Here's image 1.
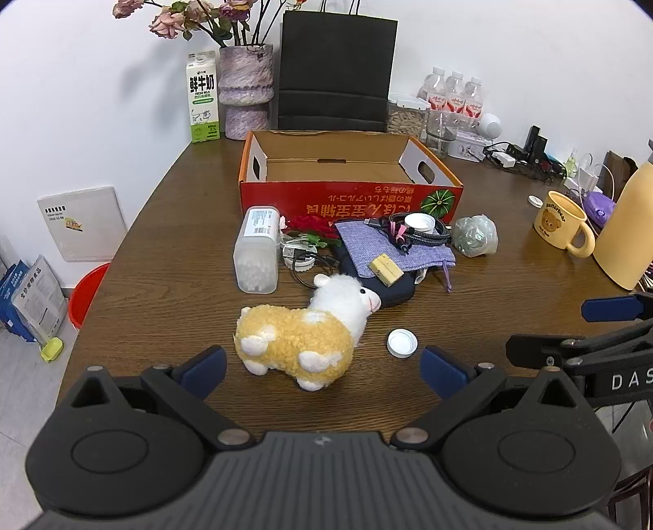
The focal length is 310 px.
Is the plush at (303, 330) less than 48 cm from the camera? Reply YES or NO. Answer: YES
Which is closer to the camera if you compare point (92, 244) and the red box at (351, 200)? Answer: red box at (351, 200)
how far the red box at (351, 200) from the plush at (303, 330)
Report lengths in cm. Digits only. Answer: 23.3
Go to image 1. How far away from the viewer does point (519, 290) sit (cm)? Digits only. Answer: 37.1
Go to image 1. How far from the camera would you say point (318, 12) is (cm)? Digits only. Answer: 48.6
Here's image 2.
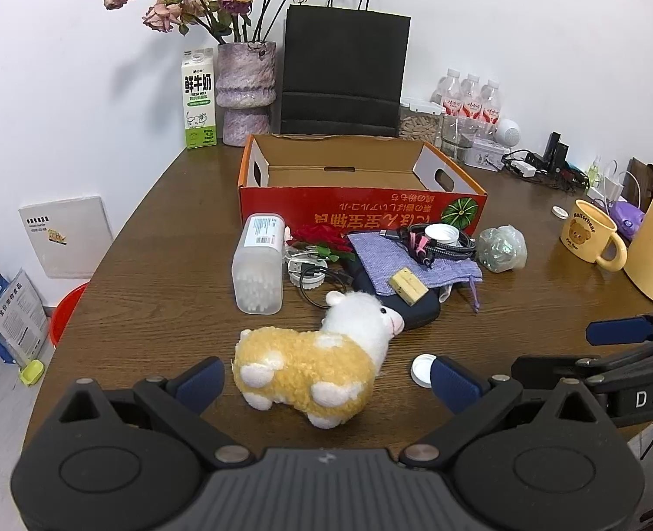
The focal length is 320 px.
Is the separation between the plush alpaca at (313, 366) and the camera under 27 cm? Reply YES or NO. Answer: YES
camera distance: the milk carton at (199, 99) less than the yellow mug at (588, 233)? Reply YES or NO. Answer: NO
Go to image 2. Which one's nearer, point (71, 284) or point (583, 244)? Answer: point (583, 244)
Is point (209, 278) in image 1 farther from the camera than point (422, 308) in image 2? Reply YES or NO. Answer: YES
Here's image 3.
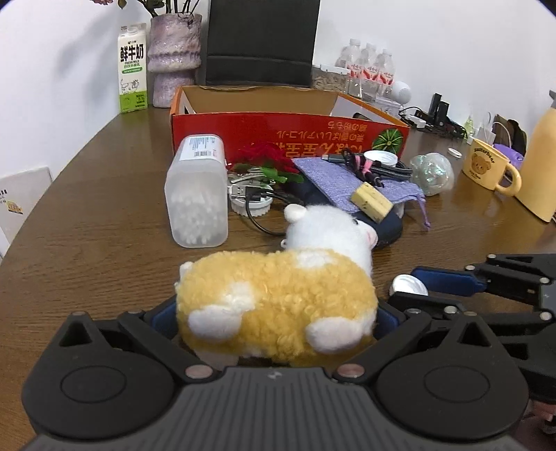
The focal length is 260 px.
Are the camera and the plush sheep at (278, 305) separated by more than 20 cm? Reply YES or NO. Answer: NO
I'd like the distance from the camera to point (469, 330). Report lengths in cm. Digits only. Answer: 7.4
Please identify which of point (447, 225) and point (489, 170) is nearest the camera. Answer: point (447, 225)
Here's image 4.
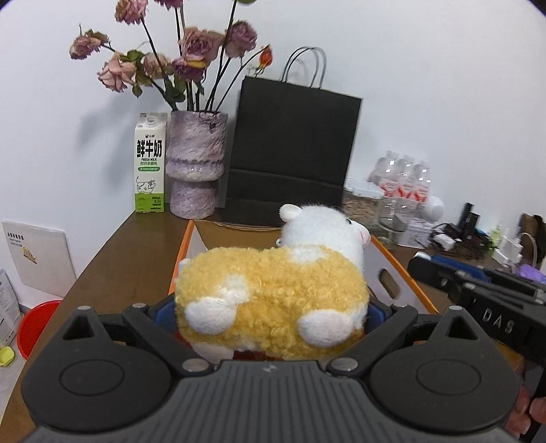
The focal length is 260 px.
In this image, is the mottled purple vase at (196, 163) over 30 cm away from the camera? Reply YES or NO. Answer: YES
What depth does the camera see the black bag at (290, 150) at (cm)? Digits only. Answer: 51.7
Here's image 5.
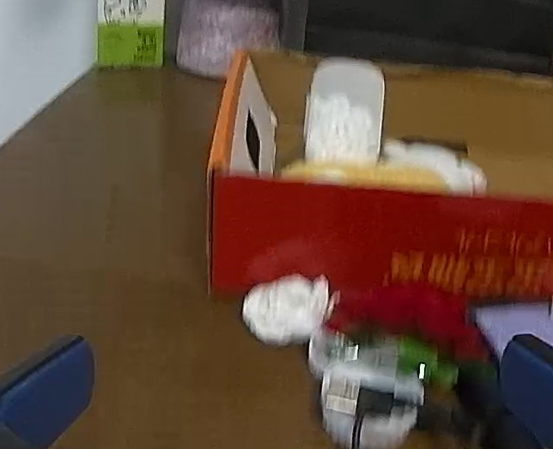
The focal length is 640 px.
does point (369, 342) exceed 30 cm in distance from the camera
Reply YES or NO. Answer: NO
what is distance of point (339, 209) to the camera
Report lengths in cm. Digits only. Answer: 29.5
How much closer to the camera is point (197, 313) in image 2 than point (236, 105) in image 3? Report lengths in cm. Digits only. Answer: 15.6
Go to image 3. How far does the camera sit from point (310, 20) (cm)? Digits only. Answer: 46.1
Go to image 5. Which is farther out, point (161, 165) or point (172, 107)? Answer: point (172, 107)
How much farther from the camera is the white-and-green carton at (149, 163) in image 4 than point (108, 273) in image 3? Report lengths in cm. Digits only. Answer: 34.7
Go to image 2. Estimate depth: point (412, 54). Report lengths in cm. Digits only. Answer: 66.3
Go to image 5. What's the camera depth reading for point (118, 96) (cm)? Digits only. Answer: 58.3
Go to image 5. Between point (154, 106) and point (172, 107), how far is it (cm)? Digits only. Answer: 1.7
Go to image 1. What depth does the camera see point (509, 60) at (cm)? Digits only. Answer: 61.5
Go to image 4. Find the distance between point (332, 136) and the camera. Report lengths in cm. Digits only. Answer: 50.2
